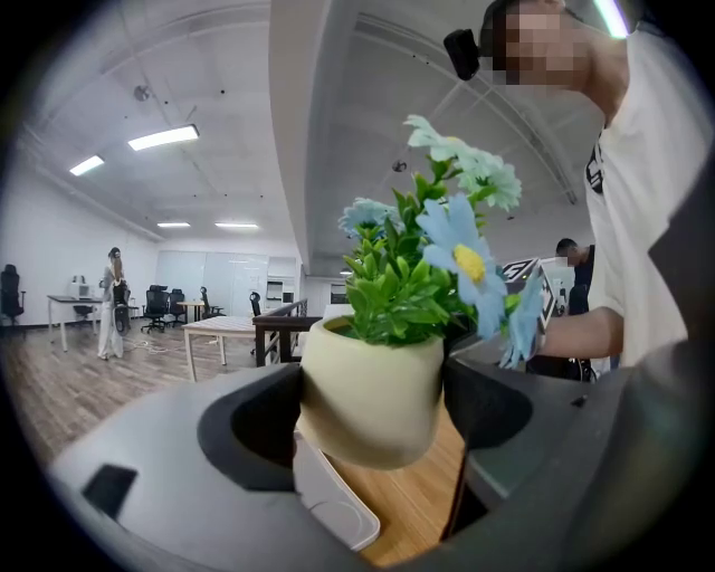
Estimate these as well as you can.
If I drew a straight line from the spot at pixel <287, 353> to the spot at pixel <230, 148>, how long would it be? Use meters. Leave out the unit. 3.49
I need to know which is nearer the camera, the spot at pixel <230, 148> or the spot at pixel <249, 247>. spot at pixel <230, 148>
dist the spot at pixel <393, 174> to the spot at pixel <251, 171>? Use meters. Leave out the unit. 2.87
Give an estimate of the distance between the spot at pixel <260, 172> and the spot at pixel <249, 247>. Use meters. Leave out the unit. 2.57
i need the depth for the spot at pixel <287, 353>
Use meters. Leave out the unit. 0.88
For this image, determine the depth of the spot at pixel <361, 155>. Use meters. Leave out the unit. 2.43
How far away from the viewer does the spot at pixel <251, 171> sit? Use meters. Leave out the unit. 2.68
